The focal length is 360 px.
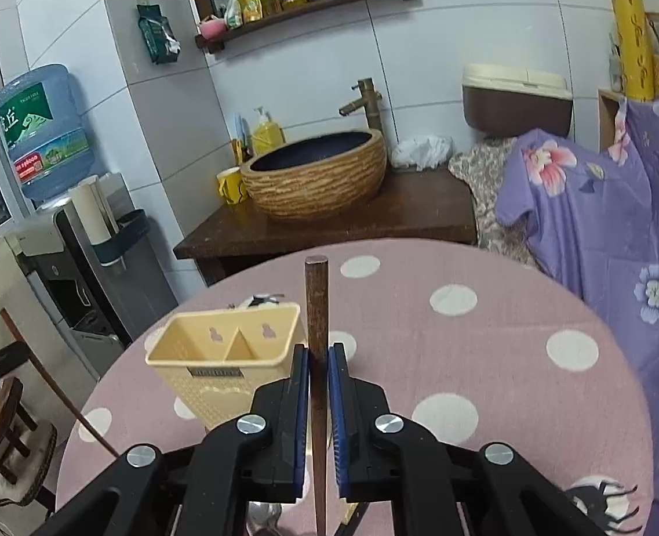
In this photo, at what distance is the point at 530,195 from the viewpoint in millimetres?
572

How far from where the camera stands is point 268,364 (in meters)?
0.259

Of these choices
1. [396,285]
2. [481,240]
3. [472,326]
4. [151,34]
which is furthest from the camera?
[151,34]

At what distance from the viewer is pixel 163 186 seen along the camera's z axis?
922mm

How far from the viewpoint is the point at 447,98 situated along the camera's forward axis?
0.957m

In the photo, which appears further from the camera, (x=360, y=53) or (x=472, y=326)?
(x=360, y=53)

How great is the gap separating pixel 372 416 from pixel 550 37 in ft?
3.830

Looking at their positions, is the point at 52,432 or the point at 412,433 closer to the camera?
the point at 412,433

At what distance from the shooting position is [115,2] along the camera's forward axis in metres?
0.651

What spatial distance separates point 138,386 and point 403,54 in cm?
106.8

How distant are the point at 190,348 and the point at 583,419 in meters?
0.423

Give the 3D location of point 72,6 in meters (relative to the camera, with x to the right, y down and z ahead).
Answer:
(-0.761, -0.782, 0.629)

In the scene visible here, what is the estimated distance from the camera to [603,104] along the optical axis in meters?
0.772

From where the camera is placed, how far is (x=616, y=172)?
54.3 cm

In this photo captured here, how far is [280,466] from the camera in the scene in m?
0.069

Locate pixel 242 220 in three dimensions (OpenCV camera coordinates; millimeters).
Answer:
(-248, -135, 992)

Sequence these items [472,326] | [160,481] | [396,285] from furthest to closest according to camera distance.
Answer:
1. [396,285]
2. [472,326]
3. [160,481]

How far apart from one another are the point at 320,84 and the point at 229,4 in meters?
0.404

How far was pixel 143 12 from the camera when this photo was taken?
29.15 inches

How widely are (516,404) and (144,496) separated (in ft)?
1.230

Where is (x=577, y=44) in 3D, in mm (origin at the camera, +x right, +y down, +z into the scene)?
(755, -665, 715)

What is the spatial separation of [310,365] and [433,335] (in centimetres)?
36.3
